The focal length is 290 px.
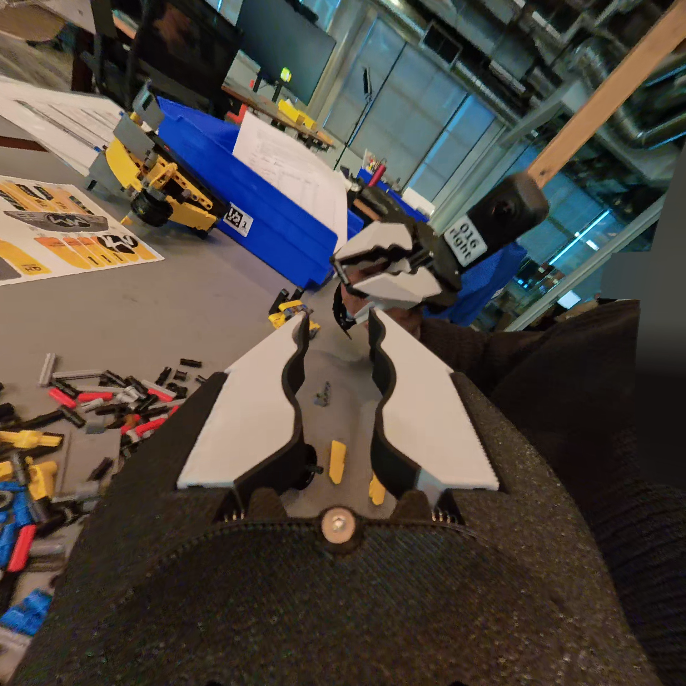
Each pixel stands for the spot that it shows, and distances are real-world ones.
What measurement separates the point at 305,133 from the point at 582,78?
115.46 inches

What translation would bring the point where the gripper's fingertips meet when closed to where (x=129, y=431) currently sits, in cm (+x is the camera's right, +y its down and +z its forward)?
(-12.9, 6.8, 2.1)

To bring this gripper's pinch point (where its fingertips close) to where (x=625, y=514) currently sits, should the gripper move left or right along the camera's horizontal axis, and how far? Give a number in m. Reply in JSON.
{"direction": "right", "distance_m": 0.166}

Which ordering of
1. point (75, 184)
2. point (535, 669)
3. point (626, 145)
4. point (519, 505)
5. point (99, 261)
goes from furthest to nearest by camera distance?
point (626, 145) → point (75, 184) → point (99, 261) → point (519, 505) → point (535, 669)

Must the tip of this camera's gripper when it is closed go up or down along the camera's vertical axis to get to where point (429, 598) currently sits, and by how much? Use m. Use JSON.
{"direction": "down", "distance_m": 0.053}

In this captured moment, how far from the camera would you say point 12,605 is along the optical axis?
114 millimetres

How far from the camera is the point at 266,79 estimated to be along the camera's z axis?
4.572m

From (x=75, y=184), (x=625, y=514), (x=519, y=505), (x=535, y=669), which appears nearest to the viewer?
(x=535, y=669)

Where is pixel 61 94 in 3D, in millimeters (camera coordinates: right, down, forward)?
(-429, -379, 439)

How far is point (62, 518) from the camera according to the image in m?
0.133

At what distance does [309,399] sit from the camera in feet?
0.943

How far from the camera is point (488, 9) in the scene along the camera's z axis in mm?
3391

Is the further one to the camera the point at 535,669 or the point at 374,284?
the point at 374,284

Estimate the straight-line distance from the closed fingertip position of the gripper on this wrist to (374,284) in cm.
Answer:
4.1

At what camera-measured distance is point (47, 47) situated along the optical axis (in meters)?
2.450

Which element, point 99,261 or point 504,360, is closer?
point 99,261

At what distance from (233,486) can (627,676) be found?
0.224 feet

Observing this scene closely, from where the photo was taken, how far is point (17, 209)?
0.800ft

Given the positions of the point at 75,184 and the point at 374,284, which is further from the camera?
the point at 75,184

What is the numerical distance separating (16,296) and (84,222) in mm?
122

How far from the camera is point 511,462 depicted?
67mm

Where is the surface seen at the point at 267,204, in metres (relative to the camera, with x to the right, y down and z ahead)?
(-0.102, -0.186, 0.387)

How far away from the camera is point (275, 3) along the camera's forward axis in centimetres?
405.2

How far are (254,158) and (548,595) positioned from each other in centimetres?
63.1

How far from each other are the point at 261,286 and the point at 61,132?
1.039 ft

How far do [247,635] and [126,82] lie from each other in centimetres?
222.0

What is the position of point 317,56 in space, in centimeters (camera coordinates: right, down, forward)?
(-37.2, -423.8, 425.4)
